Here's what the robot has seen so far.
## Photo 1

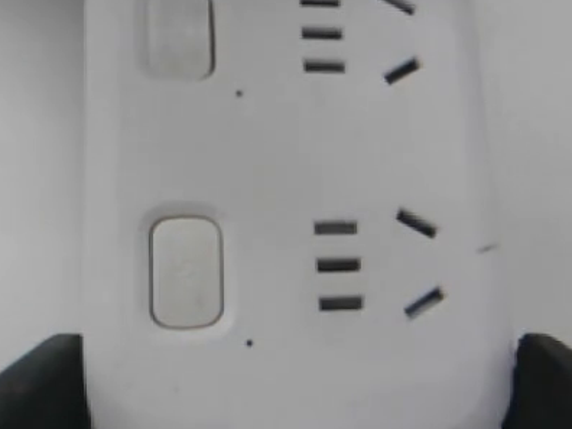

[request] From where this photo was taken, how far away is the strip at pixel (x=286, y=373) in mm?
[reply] around 109 mm
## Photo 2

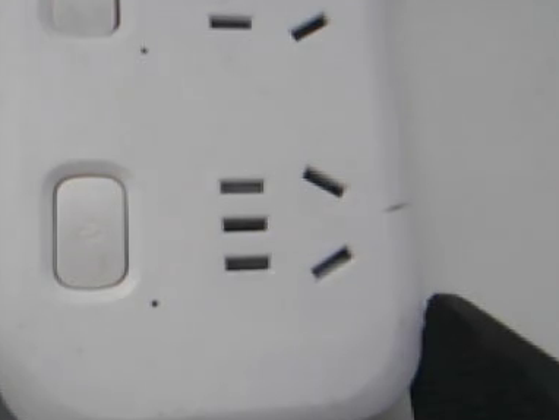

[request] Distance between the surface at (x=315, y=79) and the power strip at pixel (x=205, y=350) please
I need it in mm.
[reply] around 50 mm
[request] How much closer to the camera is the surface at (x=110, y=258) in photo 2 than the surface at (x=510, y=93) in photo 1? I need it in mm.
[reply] 55 mm
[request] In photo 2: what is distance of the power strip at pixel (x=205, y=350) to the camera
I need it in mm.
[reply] around 110 mm
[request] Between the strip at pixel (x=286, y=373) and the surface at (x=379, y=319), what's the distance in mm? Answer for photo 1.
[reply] around 17 mm
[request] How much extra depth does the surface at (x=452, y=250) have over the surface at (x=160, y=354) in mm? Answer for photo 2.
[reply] around 51 mm
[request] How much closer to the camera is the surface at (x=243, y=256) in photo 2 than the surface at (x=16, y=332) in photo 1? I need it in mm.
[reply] 21 mm
